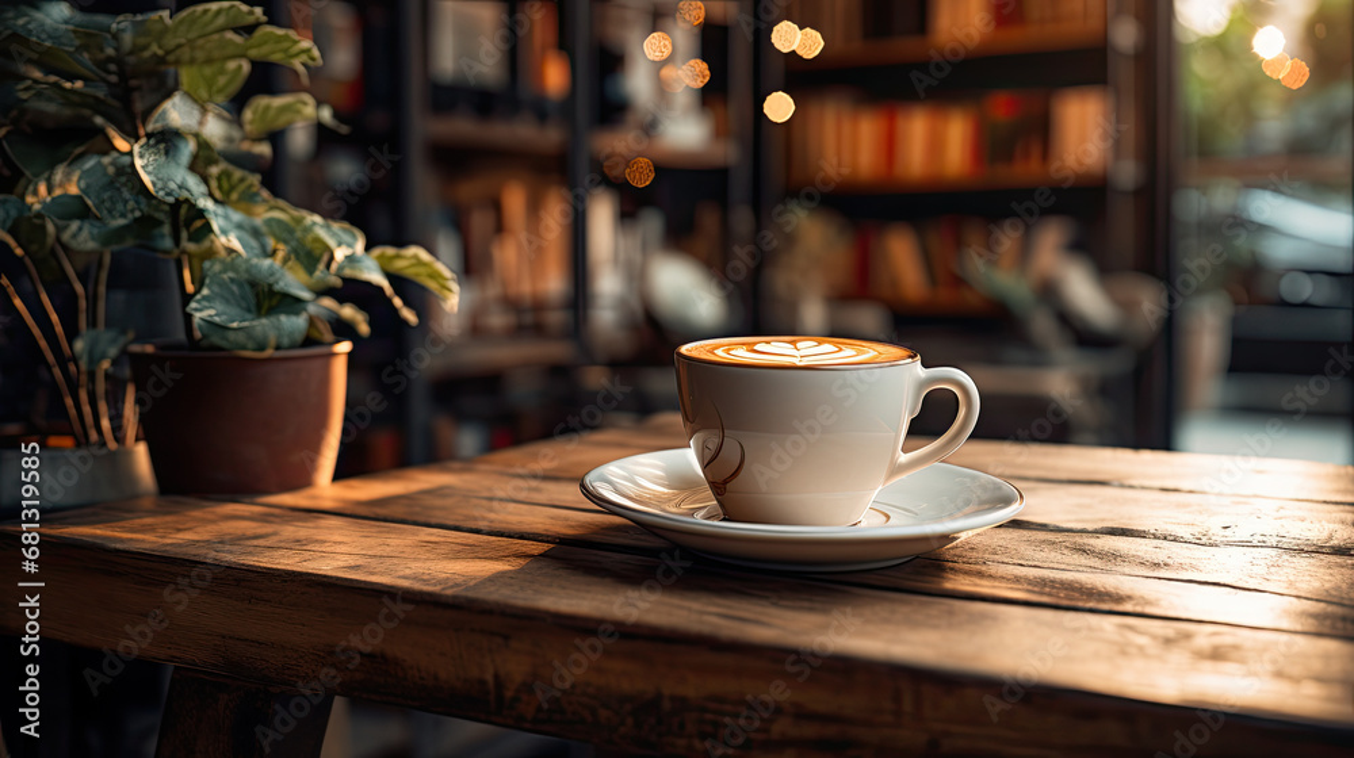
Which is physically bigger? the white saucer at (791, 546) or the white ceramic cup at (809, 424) white saucer
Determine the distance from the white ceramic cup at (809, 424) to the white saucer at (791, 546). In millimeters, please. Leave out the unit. 48
